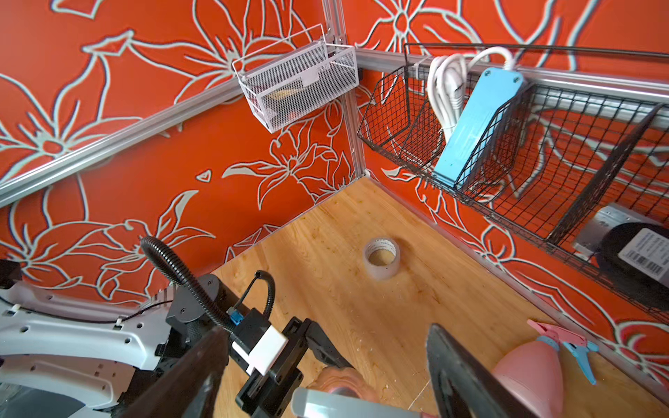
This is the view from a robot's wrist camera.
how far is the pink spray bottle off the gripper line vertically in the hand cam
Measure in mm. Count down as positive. 282
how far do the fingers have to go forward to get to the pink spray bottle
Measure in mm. 150
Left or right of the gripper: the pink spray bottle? right
